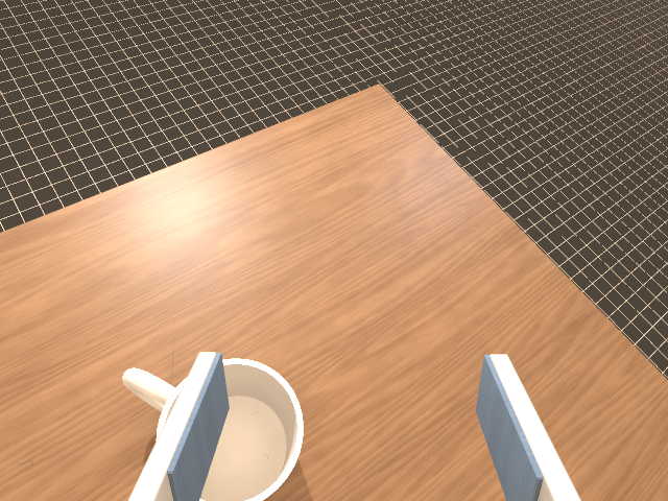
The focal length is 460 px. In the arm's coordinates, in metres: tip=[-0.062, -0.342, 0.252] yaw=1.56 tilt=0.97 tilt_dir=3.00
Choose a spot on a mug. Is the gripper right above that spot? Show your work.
Mug: pixel (244, 429)
Going straight down, the gripper lands at: (296, 451)
Gap right in the picture ≈ -0.034 m
Gap up in the picture ≈ 0.012 m
Picture right, in the arm's axes = (cos(yaw), sin(yaw)) = (cos(1.56), sin(1.56)) = (0.011, 1.000)
Picture up, in the arm's axes = (-sin(yaw), cos(yaw)) = (-1.000, 0.011)
Move = gap right × picture right + gap up × picture up = -0.034 × (0.011, 1.000) + 0.012 × (-1.000, 0.011) = (-0.012, -0.034) m
New position = tip + move = (-0.062, -0.342) + (-0.012, -0.034) = (-0.074, -0.376) m
Length of the move = √((-0.012)² + (-0.034)²) = 0.036 m
Lined up (within 0.02 m)? 0.036 ≥ 0.02, so no
